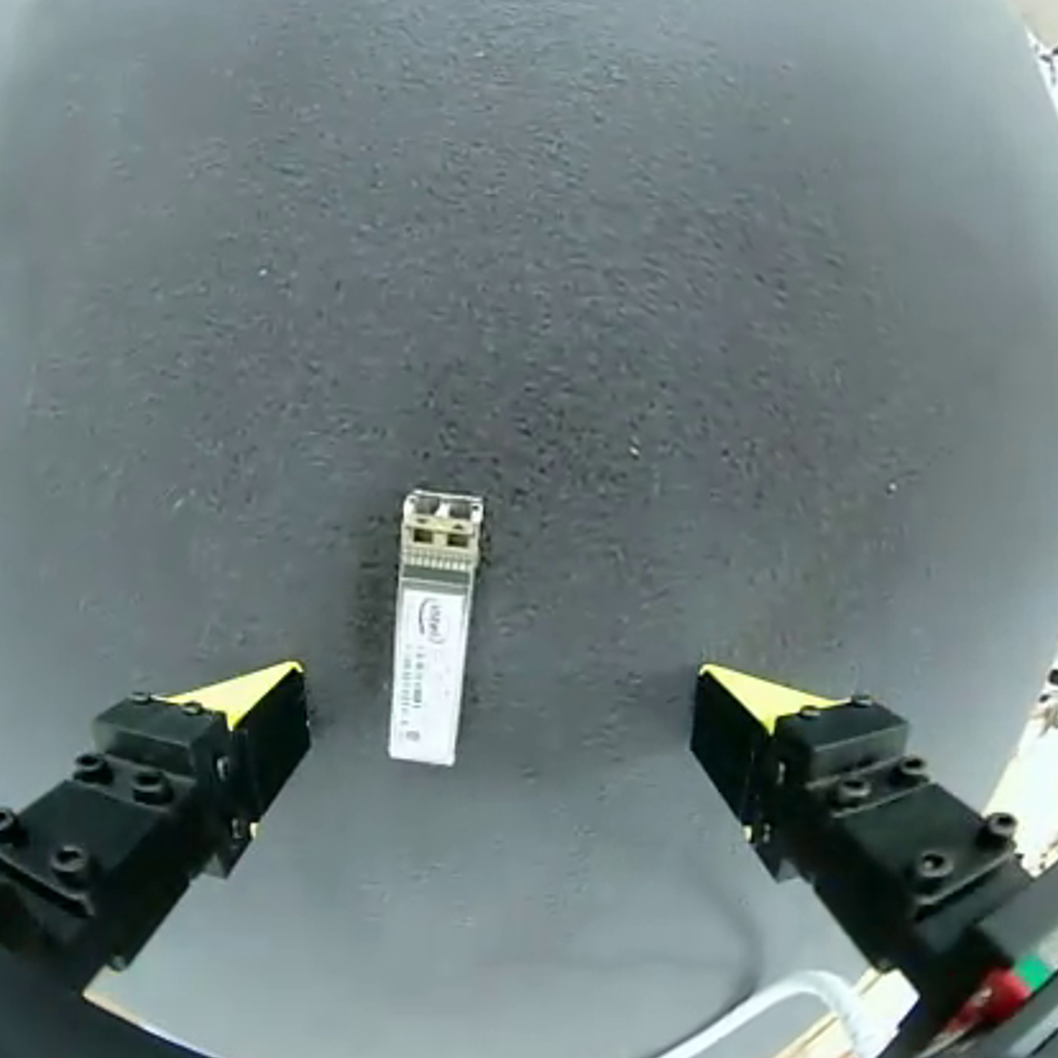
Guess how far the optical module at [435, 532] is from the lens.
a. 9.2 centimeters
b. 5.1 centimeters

a

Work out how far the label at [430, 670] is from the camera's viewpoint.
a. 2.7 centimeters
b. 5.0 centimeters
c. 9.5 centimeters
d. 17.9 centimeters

c

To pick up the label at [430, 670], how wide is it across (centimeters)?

1.3 centimeters

